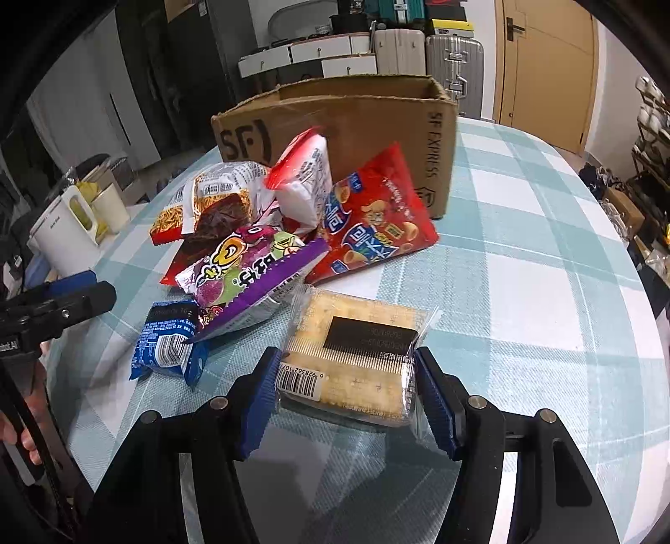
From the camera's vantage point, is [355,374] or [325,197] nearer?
[355,374]

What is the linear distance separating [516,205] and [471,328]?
0.576 feet

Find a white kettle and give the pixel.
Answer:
[63, 234]

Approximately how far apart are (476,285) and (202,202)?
0.199 m

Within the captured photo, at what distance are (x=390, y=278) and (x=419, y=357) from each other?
0.295 feet

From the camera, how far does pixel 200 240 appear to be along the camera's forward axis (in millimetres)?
160

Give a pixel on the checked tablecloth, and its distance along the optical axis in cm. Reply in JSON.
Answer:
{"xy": [523, 272], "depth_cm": 17.4}

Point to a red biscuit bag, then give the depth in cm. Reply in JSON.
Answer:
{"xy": [372, 226], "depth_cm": 16.2}

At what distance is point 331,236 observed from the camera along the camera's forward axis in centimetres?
17.0

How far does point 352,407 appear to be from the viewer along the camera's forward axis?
10.6 centimetres

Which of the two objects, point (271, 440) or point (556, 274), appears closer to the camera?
point (271, 440)

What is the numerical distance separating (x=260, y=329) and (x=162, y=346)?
0.237 feet

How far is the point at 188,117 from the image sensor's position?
173.3 centimetres

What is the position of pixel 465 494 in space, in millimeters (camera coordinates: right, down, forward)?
(27, 47, 40)

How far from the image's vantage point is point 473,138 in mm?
354

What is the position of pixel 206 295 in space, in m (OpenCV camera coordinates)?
(-0.086, 0.003, 0.141)

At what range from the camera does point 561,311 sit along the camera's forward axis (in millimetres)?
147

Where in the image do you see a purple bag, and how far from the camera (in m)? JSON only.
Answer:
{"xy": [251, 268], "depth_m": 0.142}

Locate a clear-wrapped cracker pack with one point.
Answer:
[356,334]

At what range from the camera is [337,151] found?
0.186 m

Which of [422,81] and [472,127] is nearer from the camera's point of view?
[422,81]

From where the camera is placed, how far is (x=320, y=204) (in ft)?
0.539
